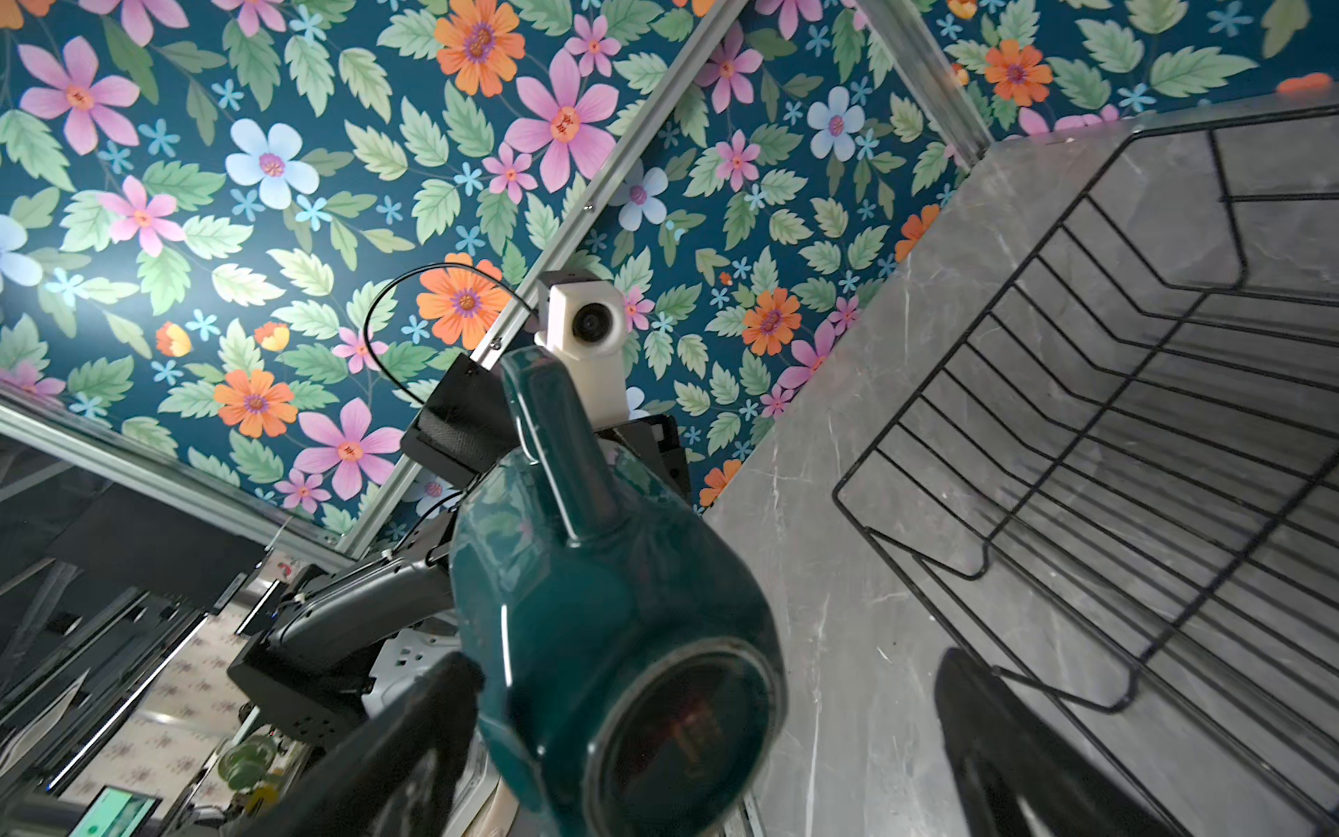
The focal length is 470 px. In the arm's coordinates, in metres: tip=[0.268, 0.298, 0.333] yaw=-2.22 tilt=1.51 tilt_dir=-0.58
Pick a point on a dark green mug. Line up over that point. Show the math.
Dark green mug: pixel (616, 617)
Where the gripper would land: (696, 671)
Offset right in the picture ≈ -0.008 m
Offset up in the picture ≈ 0.008 m
Picture right, in the arm's axes = (cos(yaw), sin(yaw)) = (cos(-2.22), sin(-2.22)) = (-0.605, -0.797)
Picture up, in the arm's axes = (-sin(yaw), cos(yaw)) = (0.797, -0.605)
Move = offset right * picture right + offset up * picture up = -0.008 * (-0.605, -0.797) + 0.008 * (0.797, -0.605) = (0.011, 0.002) m
Goal = tip + move = (0.268, 0.298) + (0.011, 0.002) = (0.279, 0.300) m
Distance to move = sqrt(0.011^2 + 0.002^2) = 0.011 m
Already lined up (within 0.02 m)? 0.011 < 0.02, so yes
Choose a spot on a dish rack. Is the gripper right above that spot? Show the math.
Dish rack: pixel (1104, 463)
Where the gripper would land: (696, 671)
Offset right in the picture ≈ 0.116 m
Offset up in the picture ≈ 0.219 m
Picture right, in the arm's axes = (cos(yaw), sin(yaw)) = (cos(-2.22), sin(-2.22)) = (-0.605, -0.797)
Picture up, in the arm's axes = (-sin(yaw), cos(yaw)) = (0.797, -0.605)
Move = offset right * picture right + offset up * picture up = 0.116 * (-0.605, -0.797) + 0.219 * (0.797, -0.605) = (0.104, -0.225) m
Goal = tip + move = (0.268, 0.298) + (0.104, -0.225) = (0.372, 0.073) m
Distance to move = sqrt(0.104^2 + (-0.225)^2) = 0.248 m
Lined up (within 0.02 m)? 0.248 >= 0.02, so no
